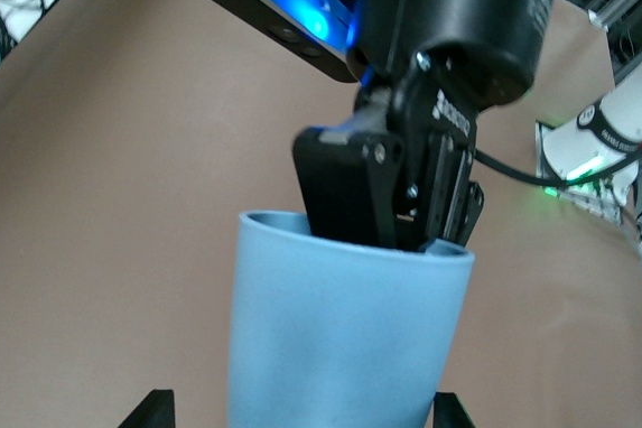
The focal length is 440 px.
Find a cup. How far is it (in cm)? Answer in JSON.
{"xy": [344, 326], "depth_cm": 13.2}
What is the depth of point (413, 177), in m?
0.175
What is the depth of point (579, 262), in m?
0.822
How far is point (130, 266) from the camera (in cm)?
55.6
